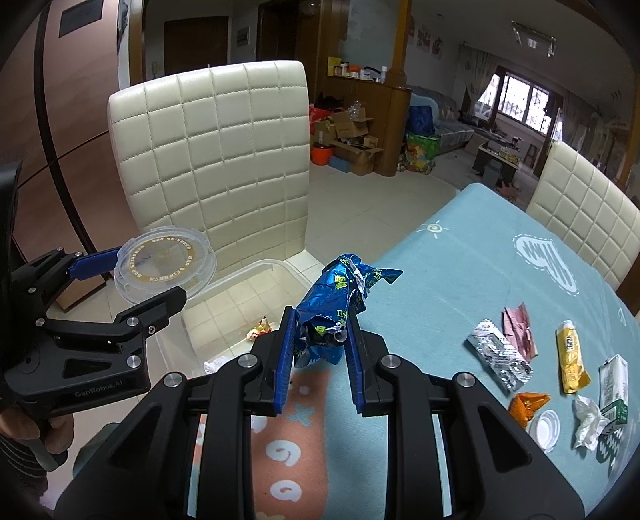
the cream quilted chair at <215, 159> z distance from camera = 39.2 centimeters.
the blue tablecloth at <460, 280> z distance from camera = 23.9 centimeters.
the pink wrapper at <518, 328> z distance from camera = 17.6 centimeters.
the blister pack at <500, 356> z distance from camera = 15.0 centimeters.
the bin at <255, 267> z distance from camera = 43.2 centimeters.
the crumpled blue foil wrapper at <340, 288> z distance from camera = 11.9 centimeters.
